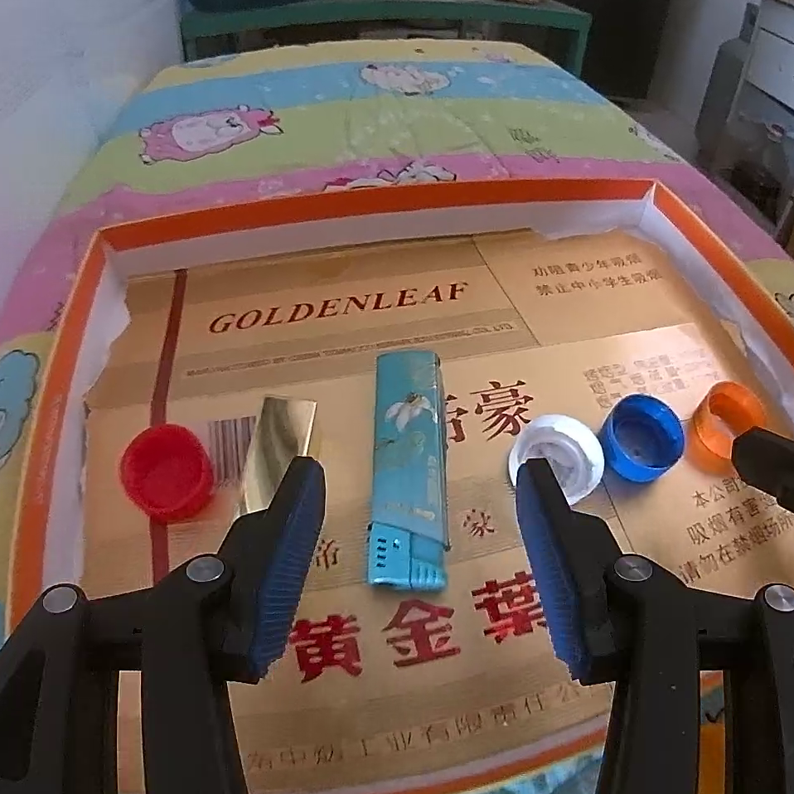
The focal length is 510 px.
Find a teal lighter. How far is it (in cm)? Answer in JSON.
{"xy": [406, 467], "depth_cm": 15.2}
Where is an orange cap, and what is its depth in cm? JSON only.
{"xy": [728, 421], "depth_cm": 18.0}
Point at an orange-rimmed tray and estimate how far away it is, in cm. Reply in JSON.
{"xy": [367, 201], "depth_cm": 23.5}
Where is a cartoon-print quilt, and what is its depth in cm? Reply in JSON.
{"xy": [400, 118], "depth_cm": 37.8}
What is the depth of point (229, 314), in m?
0.21
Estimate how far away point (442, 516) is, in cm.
14.3
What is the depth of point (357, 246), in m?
0.25
